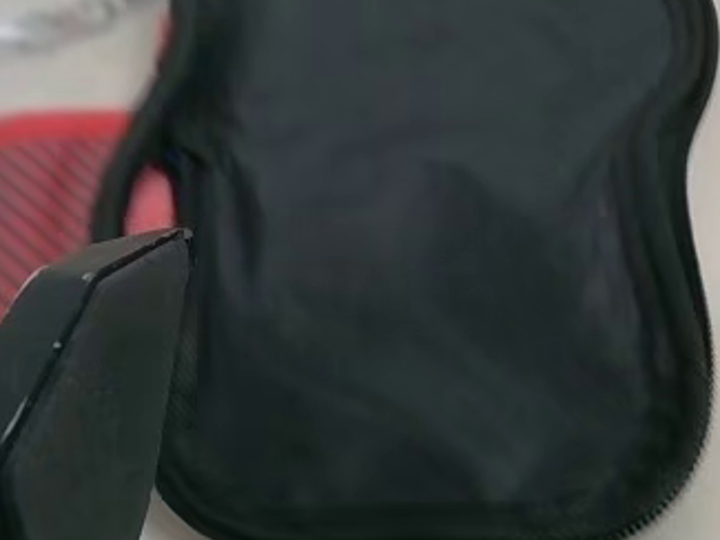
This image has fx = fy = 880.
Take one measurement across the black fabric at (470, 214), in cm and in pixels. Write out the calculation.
True span ≈ 12.2 cm
Edge pixels: (179, 210), (687, 217)
Apparent span = √((687 − 179)² + (217 − 210)²) = 508 px
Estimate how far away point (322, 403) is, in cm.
17.9
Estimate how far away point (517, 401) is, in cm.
18.0
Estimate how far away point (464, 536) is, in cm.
16.0
